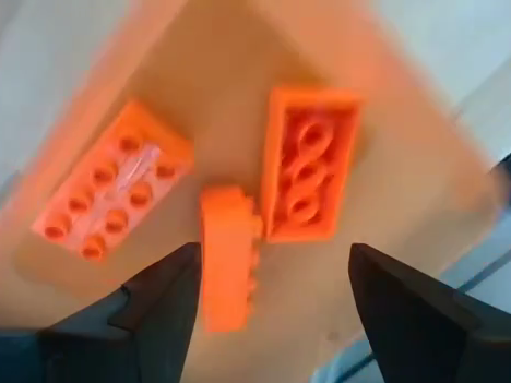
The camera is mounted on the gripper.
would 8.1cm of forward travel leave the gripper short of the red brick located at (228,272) No.
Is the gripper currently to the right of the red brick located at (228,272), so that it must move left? Yes.
